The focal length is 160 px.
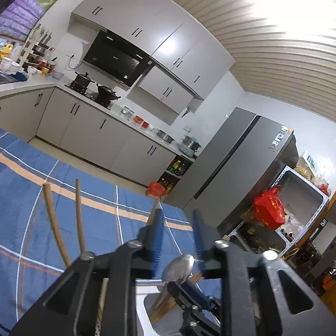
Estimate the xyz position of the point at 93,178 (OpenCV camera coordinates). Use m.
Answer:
(-0.242, 0.031, 0.471)

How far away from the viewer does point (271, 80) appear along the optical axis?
5.878 feet

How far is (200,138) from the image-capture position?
3.089 m

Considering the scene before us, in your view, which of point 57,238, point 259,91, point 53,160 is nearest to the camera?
point 57,238

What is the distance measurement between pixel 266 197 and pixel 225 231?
0.729 m

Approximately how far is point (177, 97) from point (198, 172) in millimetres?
1187

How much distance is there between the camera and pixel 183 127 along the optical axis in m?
2.847

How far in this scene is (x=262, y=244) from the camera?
1380mm

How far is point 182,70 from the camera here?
76.47 inches

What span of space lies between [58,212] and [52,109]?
186.0 centimetres

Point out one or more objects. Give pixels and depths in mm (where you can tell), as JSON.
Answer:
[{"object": "shelf rack", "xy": [295, 206], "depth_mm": 1389}, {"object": "metal spoon bowl", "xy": [179, 267]}, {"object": "holder", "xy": [148, 307], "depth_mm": 146}]

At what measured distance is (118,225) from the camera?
0.376 meters

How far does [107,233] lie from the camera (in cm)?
32.9

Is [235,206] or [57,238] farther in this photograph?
[235,206]

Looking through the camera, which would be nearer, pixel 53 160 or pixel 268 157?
pixel 53 160

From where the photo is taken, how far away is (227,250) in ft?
0.226

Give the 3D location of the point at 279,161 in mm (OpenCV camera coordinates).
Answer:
(1081, -75, 1277)

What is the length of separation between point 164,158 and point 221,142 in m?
0.906
